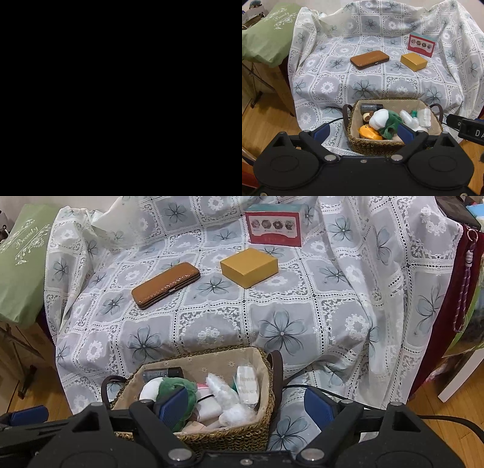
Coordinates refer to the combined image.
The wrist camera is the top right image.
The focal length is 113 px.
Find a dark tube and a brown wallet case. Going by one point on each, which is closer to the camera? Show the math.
Dark tube: pixel (370, 107), depth ≈ 35.3 cm
Brown wallet case: pixel (370, 59), depth ≈ 41.9 cm
Comparison: 35.3 < 41.9
Closer: dark tube
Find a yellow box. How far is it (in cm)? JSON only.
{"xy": [413, 61], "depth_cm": 39.5}
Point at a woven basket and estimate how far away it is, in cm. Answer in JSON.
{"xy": [375, 147], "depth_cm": 21.8}
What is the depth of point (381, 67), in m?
0.41
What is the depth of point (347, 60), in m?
0.45
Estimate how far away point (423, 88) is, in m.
0.34
